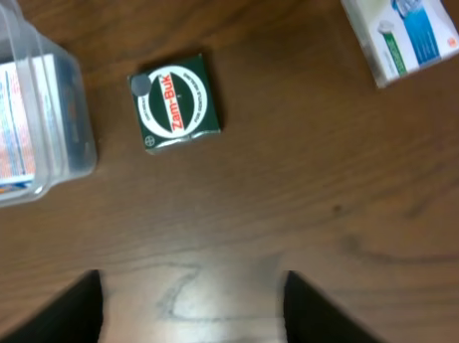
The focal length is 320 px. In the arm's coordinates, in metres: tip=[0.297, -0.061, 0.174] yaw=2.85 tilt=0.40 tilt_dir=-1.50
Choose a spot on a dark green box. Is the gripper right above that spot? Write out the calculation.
Dark green box: at (171, 87)
Going straight down, the gripper lands at: (224, 205)
Offset right in the image ~ -0.040 m
Offset up in the image ~ 0.095 m
Image right, in the arm's axes = (cos(yaw), sin(yaw)) = (cos(2.85), sin(2.85)) = (-0.958, 0.287)
Image up, in the arm's axes = (-sin(yaw), cos(yaw)) = (-0.287, -0.958)
Move = offset right * image right + offset up * image up = -0.040 * (-0.958, 0.287) + 0.095 * (-0.287, -0.958) = (0.011, -0.102) m
Goal = tip + move = (0.297, -0.061) + (0.011, -0.102) = (0.308, -0.163) m
Length of the move = sqrt(0.011**2 + (-0.102)**2) = 0.103 m
Lined up (within 0.02 m)? 0.103 >= 0.02, so no
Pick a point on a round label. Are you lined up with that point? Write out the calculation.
Round label: at (171, 108)
Going straight down, the gripper lands at: (224, 205)
Offset right in the image ~ -0.041 m
Offset up in the image ~ 0.080 m
Image right, in the arm's axes = (cos(yaw), sin(yaw)) = (cos(2.85), sin(2.85)) = (-0.958, 0.287)
Image up, in the arm's axes = (-sin(yaw), cos(yaw)) = (-0.287, -0.958)
Move = offset right * image right + offset up * image up = -0.041 * (-0.958, 0.287) + 0.080 * (-0.287, -0.958) = (0.016, -0.088) m
Goal = tip + move = (0.297, -0.061) + (0.016, -0.088) = (0.313, -0.149) m
Length of the move = sqrt(0.016**2 + (-0.088)**2) = 0.089 m
Lined up (within 0.02 m)? 0.089 >= 0.02, so no
